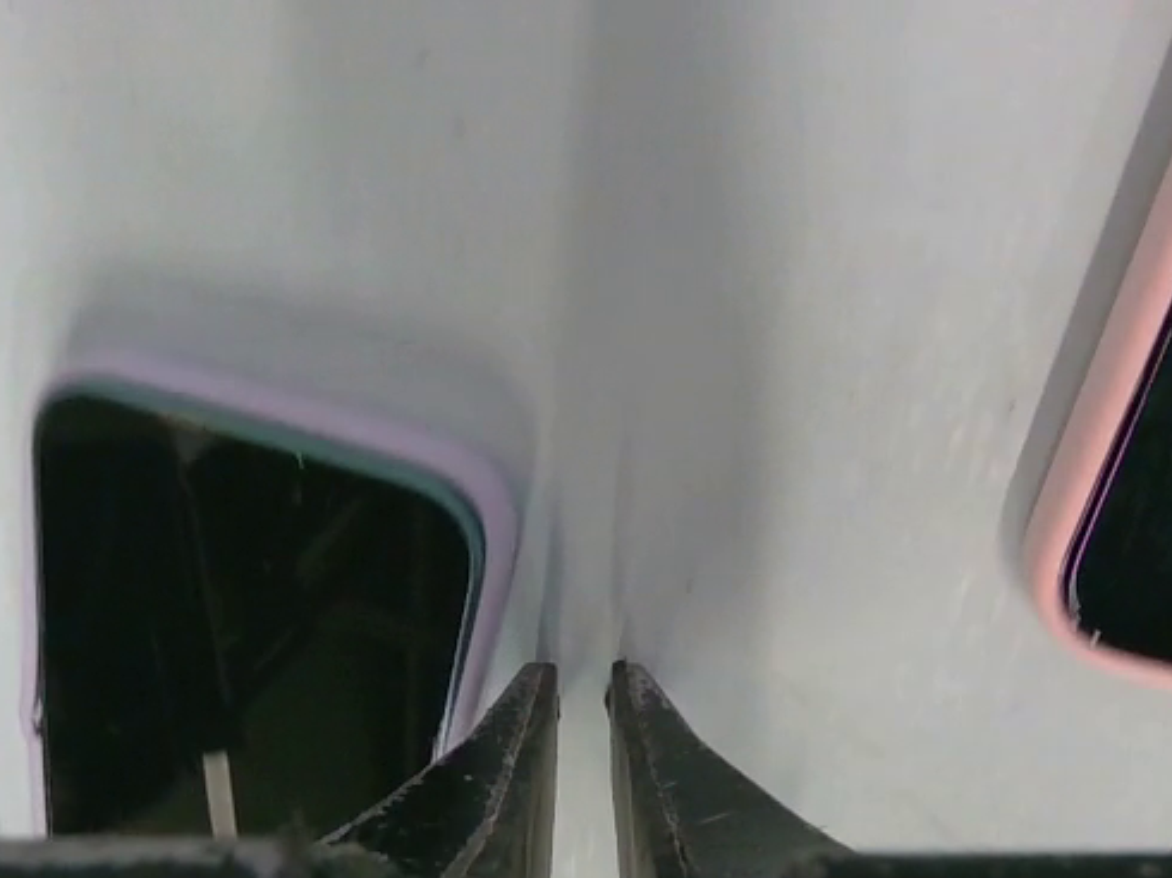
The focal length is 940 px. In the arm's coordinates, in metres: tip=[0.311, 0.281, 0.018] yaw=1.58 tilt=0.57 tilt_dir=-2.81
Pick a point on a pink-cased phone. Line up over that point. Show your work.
Pink-cased phone: at (1118, 357)
Spot straight below the gripper: (587, 663)
Gap right in the picture ~ 0.068 m
Gap up in the picture ~ 0.051 m
Picture right, in the arm's axes = (cos(yaw), sin(yaw)) = (cos(1.58), sin(1.58)) = (-0.009, 1.000)
Picture up, in the arm's axes = (-sin(yaw), cos(yaw)) = (-1.000, -0.009)
Move = gap right * picture right + gap up * picture up = 0.068 * (-0.009, 1.000) + 0.051 * (-1.000, -0.009) = (-0.052, 0.068) m
Target = tip + move = (0.311, 0.281) + (-0.052, 0.068) = (0.259, 0.349) m
Length of the move = sqrt((-0.052)**2 + 0.068**2) = 0.086 m
Lined up before the move (within 0.02 m)? 0.086 >= 0.02, so no
